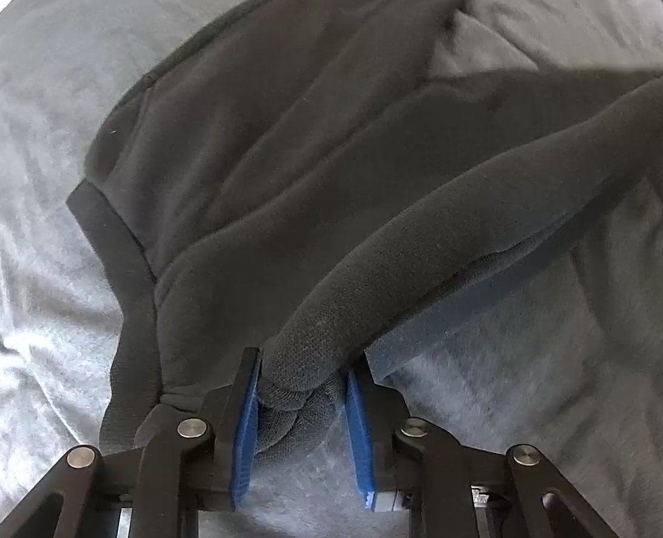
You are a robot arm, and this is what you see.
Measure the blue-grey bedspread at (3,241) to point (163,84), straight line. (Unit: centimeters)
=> 23.7
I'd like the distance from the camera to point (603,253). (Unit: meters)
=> 0.164
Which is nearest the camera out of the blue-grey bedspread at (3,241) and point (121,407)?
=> point (121,407)
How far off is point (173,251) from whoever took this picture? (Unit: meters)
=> 0.203
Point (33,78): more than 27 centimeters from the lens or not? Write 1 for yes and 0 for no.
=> 1
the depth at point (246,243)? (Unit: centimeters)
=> 18.7
